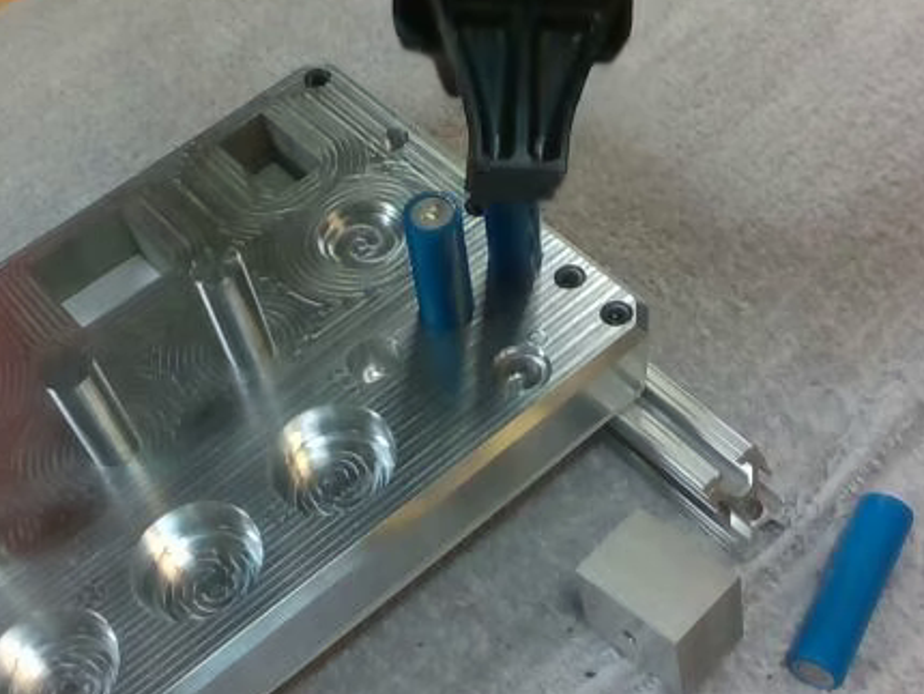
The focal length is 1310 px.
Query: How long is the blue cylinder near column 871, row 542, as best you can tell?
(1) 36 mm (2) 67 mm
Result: 2
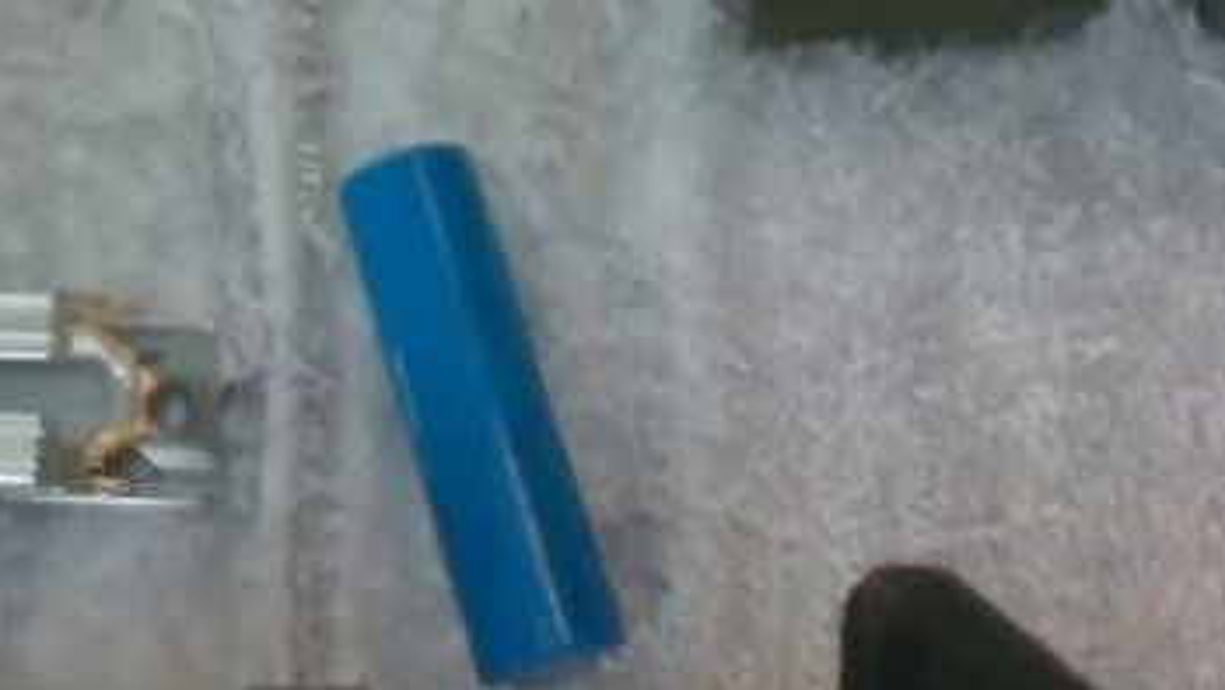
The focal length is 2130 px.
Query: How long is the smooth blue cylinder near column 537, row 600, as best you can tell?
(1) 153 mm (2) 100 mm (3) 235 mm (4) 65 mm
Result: 4
